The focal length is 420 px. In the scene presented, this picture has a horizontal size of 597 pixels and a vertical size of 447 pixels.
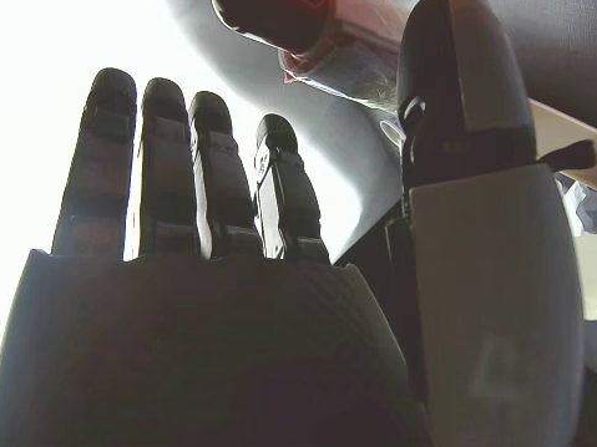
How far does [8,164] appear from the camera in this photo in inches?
18.89

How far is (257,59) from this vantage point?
1.780 feet

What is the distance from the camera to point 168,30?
492mm

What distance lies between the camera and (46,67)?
1.511ft

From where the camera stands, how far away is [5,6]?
0.433 meters

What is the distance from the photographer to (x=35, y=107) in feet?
1.542

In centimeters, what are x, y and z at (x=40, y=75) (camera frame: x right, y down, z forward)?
(-28.1, -16.1, 46.1)

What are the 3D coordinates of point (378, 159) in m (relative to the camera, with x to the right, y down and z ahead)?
(0.134, -0.106, 0.702)

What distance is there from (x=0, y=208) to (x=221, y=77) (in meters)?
0.307

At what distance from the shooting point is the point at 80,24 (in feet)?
1.508

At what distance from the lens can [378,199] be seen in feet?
2.447

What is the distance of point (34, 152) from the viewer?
48.6 cm

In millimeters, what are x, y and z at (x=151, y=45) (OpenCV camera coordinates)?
(-169, -205, 491)
